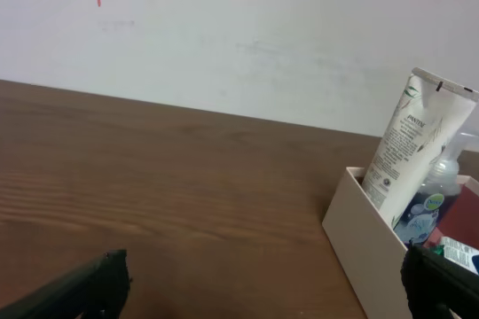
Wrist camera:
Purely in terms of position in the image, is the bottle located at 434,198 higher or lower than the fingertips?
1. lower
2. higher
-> 2
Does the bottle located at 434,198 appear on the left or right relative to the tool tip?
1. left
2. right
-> 2
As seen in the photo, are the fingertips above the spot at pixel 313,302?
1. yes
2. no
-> 1
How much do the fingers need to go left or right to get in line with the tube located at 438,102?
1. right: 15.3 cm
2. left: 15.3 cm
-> 1
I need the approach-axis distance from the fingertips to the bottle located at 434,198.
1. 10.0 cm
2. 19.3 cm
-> 2
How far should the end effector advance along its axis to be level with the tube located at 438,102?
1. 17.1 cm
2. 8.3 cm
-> 1
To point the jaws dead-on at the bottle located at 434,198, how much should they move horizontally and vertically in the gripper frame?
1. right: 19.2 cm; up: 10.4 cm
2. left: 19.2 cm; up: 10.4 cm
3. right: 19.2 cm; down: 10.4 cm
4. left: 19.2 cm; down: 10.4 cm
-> 3
